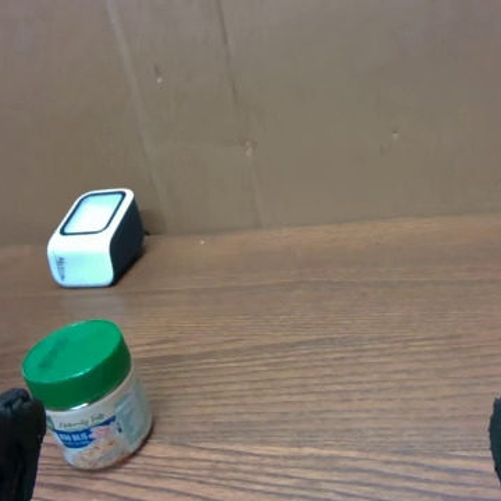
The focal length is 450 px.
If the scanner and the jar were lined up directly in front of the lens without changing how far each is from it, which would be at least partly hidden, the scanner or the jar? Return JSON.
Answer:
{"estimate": "the scanner"}
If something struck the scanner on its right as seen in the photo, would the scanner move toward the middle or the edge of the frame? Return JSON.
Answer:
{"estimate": "the edge"}
